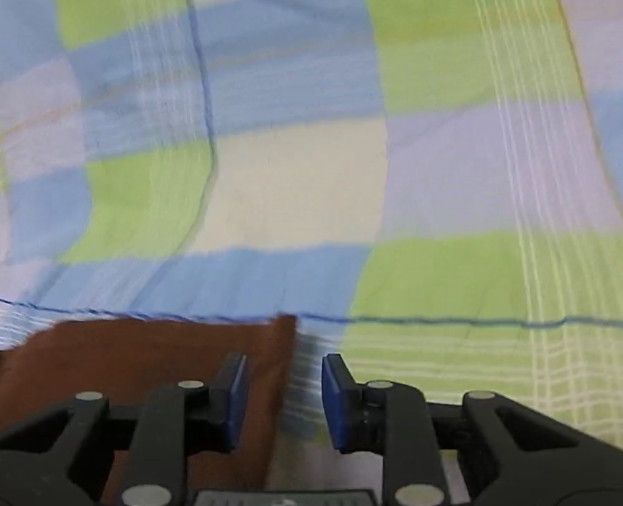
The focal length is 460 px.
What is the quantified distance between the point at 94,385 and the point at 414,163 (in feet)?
0.915

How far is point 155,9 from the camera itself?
0.433m

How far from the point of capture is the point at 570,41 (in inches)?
12.34

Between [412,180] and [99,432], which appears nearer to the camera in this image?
[99,432]

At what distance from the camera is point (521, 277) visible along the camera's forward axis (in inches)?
9.25

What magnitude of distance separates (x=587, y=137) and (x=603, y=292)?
157mm

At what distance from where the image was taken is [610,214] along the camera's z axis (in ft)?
0.824

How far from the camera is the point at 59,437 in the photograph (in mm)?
68

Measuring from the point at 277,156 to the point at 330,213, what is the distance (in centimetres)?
9.4

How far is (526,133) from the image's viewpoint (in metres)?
0.328

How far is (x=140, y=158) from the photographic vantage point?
0.480m

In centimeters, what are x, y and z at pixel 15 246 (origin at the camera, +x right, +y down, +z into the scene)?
(-39.4, -0.8, 53.7)

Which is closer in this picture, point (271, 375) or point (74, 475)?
point (74, 475)

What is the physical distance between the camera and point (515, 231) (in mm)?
269

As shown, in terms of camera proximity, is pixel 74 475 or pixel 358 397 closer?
pixel 74 475

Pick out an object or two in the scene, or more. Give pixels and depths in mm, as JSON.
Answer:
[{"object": "checked bedspread", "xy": [418, 131], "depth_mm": 373}]

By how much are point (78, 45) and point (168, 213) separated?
0.246 metres

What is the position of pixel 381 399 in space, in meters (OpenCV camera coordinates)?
(0.015, 0.031, 0.096)
